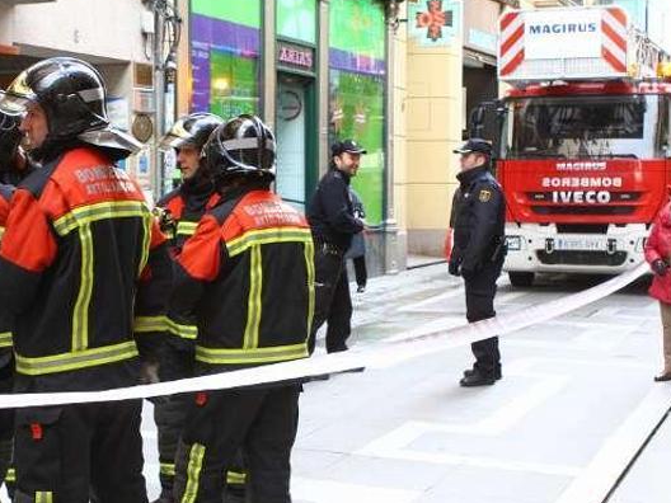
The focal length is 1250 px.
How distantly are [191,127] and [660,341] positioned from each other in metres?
7.82

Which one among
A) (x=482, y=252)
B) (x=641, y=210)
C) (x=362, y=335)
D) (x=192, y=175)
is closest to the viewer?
(x=192, y=175)

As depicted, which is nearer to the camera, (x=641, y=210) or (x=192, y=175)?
(x=192, y=175)

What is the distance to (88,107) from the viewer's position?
157 inches

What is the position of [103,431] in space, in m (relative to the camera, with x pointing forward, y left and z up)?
(3.97, 0.74, -0.58)

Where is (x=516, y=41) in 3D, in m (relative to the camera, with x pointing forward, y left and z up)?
(16.72, -2.39, 2.79)

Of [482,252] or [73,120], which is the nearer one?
[73,120]

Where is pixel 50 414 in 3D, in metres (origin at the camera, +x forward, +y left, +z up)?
(3.79, 0.88, -0.50)

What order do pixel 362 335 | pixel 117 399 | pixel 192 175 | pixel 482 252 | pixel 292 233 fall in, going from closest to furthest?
1. pixel 117 399
2. pixel 292 233
3. pixel 192 175
4. pixel 482 252
5. pixel 362 335

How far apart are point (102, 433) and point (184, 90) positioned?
1041cm

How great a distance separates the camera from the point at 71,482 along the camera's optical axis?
3821 mm

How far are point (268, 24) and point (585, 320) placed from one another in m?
5.55

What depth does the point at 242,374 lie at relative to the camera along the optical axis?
449 cm

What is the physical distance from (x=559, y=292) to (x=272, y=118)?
4.59 metres

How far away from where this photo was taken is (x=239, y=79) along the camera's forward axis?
51.1 feet

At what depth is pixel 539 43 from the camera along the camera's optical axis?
54.5 feet

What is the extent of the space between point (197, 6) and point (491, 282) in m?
6.39

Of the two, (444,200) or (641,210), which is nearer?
(641,210)

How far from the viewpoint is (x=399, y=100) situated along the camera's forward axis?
20907 mm

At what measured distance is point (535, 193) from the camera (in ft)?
55.5

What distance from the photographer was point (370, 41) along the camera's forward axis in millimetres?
19589

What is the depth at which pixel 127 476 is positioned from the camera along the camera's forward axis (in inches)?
158

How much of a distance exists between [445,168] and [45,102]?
19.8 metres
